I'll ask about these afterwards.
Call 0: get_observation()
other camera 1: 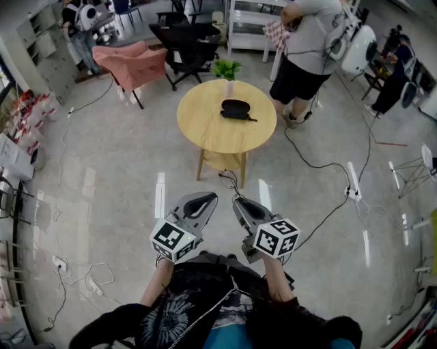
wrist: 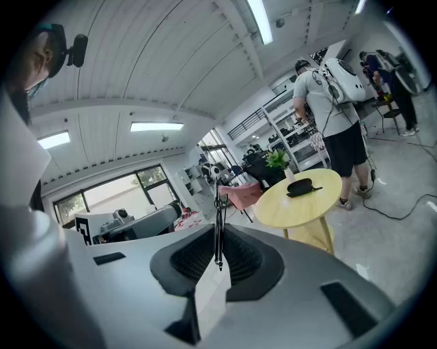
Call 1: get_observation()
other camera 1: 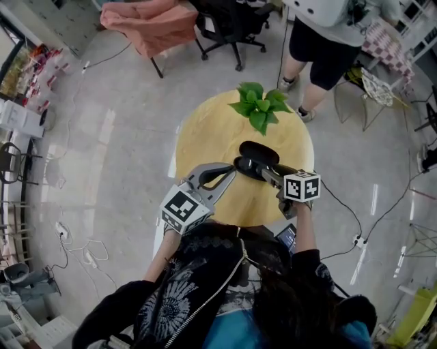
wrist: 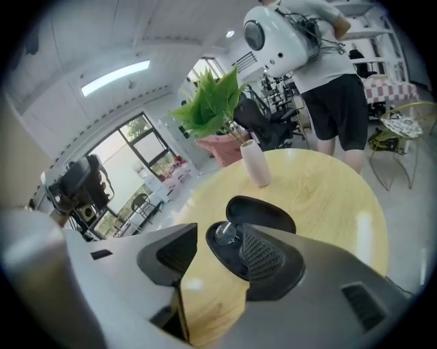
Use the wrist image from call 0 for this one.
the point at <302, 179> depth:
2 ft
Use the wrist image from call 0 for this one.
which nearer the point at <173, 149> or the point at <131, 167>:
the point at <131, 167>
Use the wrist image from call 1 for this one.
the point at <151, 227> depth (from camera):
7 ft
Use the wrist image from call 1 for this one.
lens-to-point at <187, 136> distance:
9 ft
